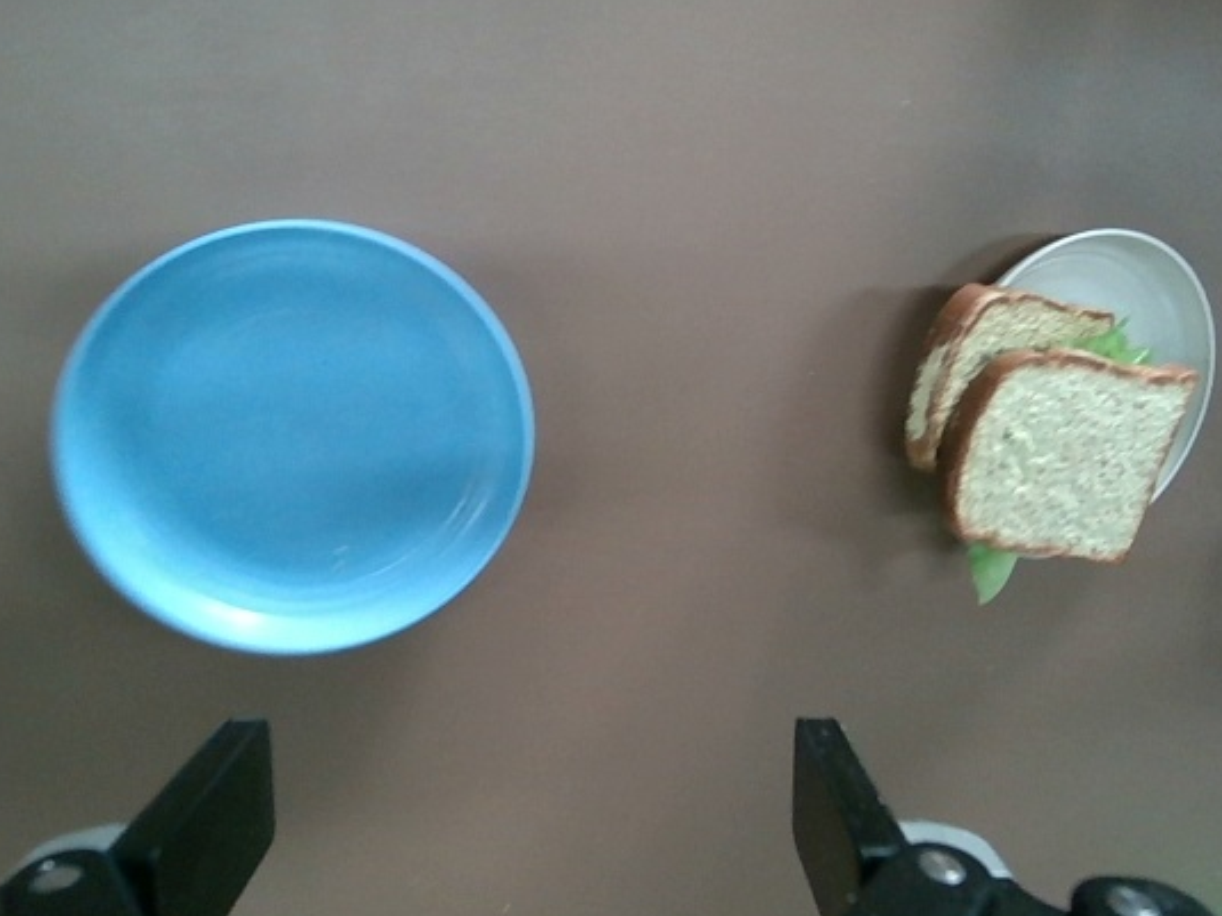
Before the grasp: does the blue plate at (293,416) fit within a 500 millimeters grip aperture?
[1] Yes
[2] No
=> 1
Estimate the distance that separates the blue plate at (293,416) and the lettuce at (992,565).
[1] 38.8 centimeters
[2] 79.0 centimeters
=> 1
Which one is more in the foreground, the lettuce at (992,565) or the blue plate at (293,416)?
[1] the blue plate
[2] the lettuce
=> 1
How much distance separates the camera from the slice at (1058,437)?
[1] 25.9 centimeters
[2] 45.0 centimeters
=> 2
